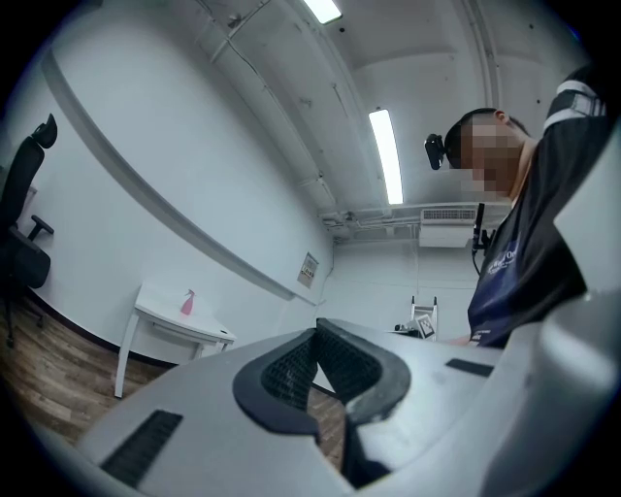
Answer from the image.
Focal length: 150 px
What's the front-to-back distance from the spot at (x=279, y=114) to the spot at (x=315, y=179), relative to the camera? Use metres. Answer in JSON. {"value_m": 0.64}
Please compare the spot at (x=372, y=266) and the spot at (x=257, y=181) and say which is nearer to the camera. Answer in JSON. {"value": "spot at (x=257, y=181)"}
Find the distance between the spot at (x=205, y=193) and the camera. Use metres. Answer in JSON. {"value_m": 1.19}
Where along the depth axis is the spot at (x=390, y=191), counting from the camera? Use metres. Answer in JSON. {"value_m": 1.73}
Please report the distance between the lens and the spot at (x=314, y=245). Use metres. Answer in JSON. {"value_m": 2.86}
I need the actual distance from the spot at (x=314, y=245) to the spot at (x=315, y=179), not the on-screen one. Use metres. Answer in JSON. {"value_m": 1.24}
